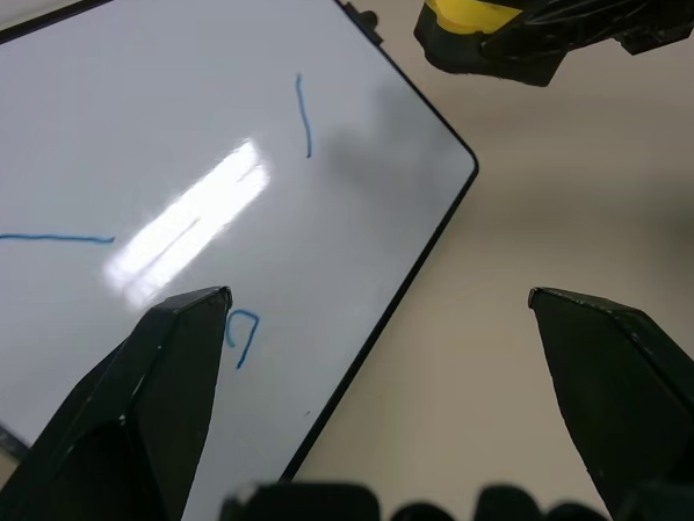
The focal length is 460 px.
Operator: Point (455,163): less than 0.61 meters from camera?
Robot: Yes
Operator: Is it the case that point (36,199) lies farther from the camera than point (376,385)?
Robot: No
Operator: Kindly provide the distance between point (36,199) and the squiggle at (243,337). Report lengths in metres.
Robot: 0.096
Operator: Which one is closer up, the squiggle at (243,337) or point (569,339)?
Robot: point (569,339)
